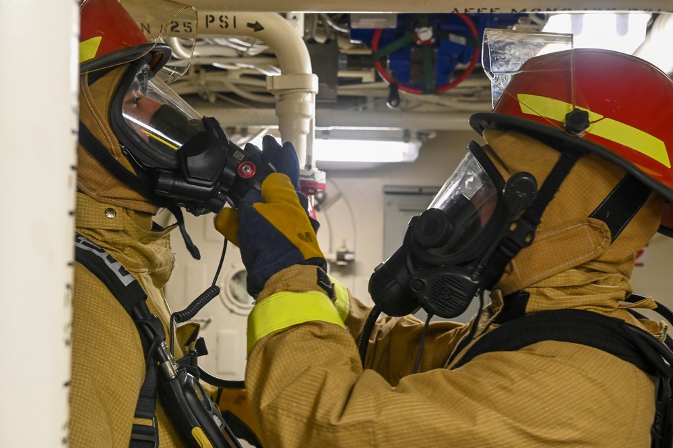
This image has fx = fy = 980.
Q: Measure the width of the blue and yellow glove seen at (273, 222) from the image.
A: 0.4 ft
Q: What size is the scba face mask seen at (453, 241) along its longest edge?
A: 0.8 ft
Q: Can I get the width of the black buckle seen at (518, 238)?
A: 0.1 ft
